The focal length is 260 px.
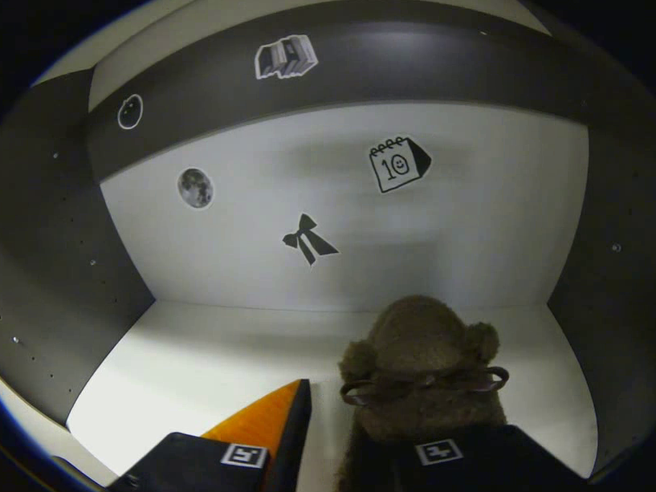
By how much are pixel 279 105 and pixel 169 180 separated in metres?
0.130

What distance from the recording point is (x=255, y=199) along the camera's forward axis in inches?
7.94

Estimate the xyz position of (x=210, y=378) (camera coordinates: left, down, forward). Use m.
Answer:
(0.109, 0.134, 0.185)

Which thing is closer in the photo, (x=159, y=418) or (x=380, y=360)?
(x=380, y=360)

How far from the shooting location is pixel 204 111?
0.163 metres

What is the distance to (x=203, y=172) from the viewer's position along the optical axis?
194 millimetres

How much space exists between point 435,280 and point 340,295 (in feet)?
0.304

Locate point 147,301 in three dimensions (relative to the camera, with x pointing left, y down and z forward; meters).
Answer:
(0.262, 0.083, 0.291)

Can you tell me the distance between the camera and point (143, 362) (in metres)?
0.200

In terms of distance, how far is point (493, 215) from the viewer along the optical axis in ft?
0.562

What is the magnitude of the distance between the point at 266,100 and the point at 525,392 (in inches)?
12.57

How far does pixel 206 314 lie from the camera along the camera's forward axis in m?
0.274

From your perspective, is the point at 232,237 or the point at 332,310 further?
the point at 332,310

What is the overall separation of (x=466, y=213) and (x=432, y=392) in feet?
0.494

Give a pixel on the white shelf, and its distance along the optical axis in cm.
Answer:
[209, 373], 19.0 cm

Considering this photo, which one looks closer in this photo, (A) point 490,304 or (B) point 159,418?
(B) point 159,418

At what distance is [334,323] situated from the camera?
0.238m

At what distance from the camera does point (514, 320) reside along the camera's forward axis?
0.632ft
